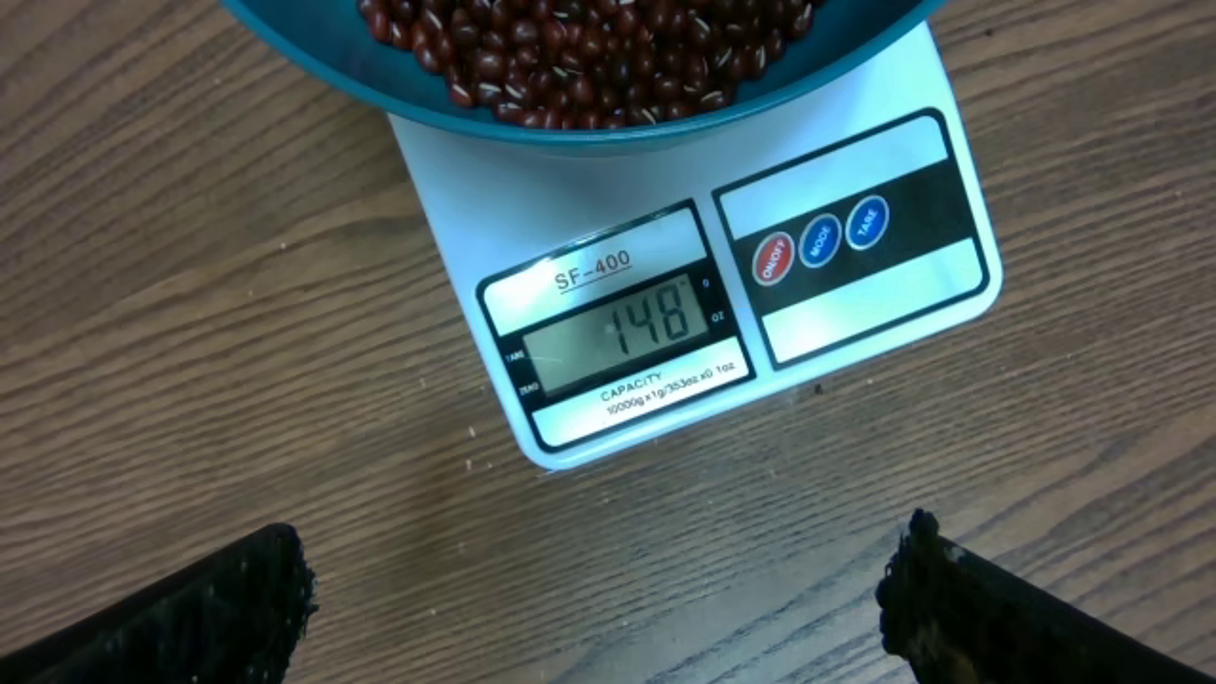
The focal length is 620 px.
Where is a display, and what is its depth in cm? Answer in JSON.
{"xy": [627, 333], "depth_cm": 18.2}
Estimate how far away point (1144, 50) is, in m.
0.191
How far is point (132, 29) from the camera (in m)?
0.204
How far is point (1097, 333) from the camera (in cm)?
19.4
